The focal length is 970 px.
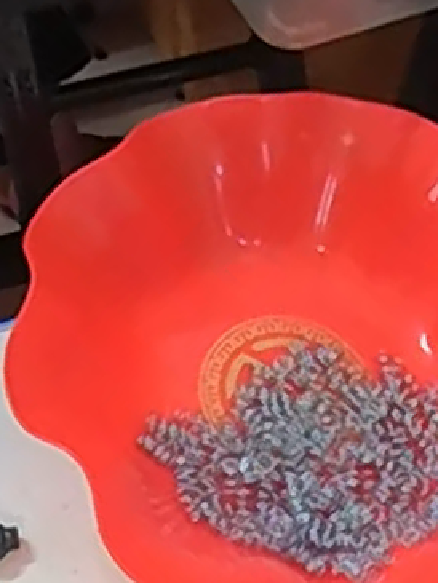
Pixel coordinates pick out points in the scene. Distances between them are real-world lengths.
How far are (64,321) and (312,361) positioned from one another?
0.373 feet

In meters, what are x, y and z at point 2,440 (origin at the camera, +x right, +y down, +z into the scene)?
(-0.090, 0.062, 0.397)

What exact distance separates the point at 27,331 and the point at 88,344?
0.037 m

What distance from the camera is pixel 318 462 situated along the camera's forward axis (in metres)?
0.399

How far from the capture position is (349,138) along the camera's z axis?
433mm

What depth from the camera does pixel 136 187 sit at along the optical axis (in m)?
0.418

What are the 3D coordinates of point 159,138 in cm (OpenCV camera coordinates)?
(-2.6, -6.6, 41.5)

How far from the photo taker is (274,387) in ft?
1.376

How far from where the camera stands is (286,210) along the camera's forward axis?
443 mm

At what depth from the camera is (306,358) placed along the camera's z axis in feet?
1.407

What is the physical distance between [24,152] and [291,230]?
0.219 metres

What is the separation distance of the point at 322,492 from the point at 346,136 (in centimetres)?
15.3

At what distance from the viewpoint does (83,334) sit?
0.386 meters

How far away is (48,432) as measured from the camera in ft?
1.122

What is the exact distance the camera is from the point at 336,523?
378 millimetres

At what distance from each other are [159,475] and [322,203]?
0.466 feet

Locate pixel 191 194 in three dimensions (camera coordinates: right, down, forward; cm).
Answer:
(-1.3, -4.3, 43.3)
